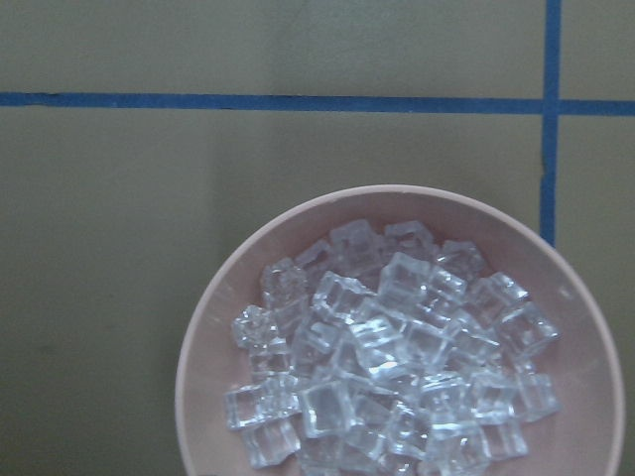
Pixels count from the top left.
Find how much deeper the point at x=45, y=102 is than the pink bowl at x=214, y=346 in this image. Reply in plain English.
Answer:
Subtracting the depth of the pink bowl at x=214, y=346 from that of the point at x=45, y=102 gives 7.7 cm.
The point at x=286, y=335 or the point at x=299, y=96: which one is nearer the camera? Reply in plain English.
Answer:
Of the two, the point at x=286, y=335 and the point at x=299, y=96, the one nearest the camera is the point at x=286, y=335.
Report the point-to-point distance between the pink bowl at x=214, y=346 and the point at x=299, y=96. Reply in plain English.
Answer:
The vector from the pink bowl at x=214, y=346 to the point at x=299, y=96 has a length of 17.1 cm.
